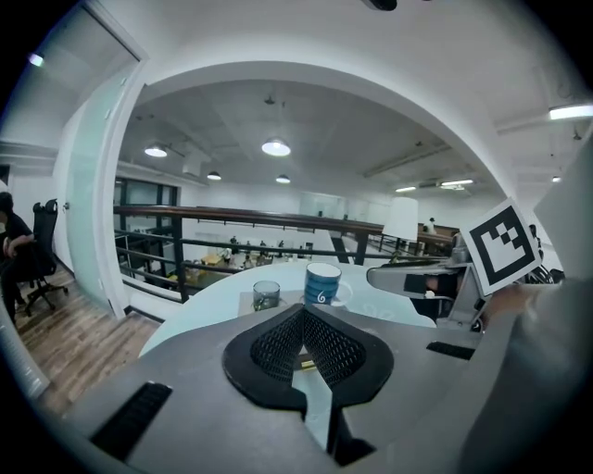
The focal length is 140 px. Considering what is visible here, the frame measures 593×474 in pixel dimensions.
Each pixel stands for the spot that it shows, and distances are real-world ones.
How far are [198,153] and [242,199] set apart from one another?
276.3 centimetres

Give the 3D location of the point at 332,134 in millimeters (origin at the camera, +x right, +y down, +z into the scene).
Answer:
(893, -2863, 3390)

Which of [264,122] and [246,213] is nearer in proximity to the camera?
[246,213]

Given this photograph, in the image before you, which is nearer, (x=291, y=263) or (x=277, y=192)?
(x=291, y=263)

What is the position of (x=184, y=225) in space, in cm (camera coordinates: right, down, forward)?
(-514.4, -49.2, 522.9)

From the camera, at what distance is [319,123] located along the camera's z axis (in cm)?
295.1

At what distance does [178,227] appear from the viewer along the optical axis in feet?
2.667

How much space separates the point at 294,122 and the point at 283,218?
344.9cm

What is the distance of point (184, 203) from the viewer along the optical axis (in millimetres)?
4884

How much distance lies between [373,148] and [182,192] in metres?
7.435

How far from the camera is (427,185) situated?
180.88 inches

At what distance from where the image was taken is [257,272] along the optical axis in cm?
53.4

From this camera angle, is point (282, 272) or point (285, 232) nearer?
point (282, 272)

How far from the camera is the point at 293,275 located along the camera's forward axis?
1.837ft

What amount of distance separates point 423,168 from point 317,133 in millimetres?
4217

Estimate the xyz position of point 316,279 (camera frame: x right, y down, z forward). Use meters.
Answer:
(0.031, 0.082, 0.260)

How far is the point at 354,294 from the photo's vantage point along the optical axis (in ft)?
1.470

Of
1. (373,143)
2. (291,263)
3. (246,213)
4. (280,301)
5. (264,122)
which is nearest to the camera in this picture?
(280,301)

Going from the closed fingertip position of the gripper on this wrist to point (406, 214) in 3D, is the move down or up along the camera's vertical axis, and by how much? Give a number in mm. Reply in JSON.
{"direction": "up", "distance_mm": 148}

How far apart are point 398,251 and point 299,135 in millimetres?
4225

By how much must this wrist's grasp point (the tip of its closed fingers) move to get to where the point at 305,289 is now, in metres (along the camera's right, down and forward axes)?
(0.003, 0.058, 0.174)

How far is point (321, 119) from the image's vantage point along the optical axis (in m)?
2.796

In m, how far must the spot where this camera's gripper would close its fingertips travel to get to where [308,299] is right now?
0.186

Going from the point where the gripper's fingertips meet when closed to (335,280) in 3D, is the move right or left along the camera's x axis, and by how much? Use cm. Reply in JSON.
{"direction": "right", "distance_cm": 6.1}

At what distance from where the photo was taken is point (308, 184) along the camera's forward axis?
6.028m

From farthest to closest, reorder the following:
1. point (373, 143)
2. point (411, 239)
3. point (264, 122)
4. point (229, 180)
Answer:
point (229, 180) > point (373, 143) > point (264, 122) > point (411, 239)

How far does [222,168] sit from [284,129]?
3465 mm
